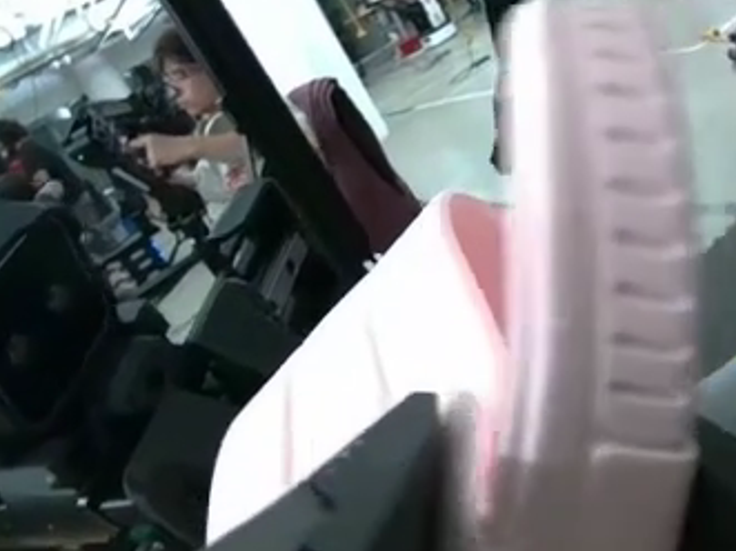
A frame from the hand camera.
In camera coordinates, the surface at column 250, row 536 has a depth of 66 millimeters.
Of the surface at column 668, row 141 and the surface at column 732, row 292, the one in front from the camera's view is the surface at column 668, row 141.
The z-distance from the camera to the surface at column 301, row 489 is 75 millimeters.
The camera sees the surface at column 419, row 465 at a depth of 83 millimeters.
